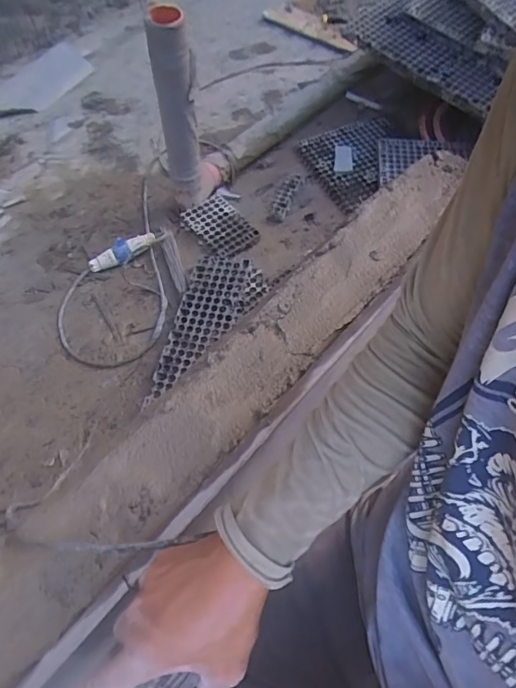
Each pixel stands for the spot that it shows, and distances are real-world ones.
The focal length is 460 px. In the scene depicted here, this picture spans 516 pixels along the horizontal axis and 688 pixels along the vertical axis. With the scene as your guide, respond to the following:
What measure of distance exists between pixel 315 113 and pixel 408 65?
0.38 metres

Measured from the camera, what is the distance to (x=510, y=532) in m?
0.25

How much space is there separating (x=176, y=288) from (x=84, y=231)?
1.277 ft

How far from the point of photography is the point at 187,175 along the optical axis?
1.32 metres

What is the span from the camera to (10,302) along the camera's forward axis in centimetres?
127.8

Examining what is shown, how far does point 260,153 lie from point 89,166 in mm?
618

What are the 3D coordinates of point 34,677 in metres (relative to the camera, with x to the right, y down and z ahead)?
(-0.178, 0.266, 0.363)

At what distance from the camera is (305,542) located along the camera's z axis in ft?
1.09

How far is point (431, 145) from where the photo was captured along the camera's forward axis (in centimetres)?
150.4

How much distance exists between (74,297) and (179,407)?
36.39 inches

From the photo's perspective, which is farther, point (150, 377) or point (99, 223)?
point (99, 223)

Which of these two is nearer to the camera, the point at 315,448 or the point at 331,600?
the point at 315,448

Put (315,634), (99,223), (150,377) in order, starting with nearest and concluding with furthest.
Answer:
(315,634), (150,377), (99,223)

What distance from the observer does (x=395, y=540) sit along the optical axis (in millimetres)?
380

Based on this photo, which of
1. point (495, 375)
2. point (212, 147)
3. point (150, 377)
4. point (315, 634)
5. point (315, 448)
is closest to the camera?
point (495, 375)

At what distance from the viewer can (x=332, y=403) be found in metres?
0.36

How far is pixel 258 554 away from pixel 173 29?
1115 millimetres

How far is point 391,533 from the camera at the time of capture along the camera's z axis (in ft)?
1.25

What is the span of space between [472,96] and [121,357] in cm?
120.5

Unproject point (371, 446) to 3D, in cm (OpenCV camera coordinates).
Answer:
(8.6, 7.7, 34.5)

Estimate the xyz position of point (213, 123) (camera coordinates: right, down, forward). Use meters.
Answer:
(-0.165, -0.823, 1.701)

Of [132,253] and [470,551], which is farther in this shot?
[132,253]

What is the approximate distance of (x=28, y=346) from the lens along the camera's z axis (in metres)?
1.24
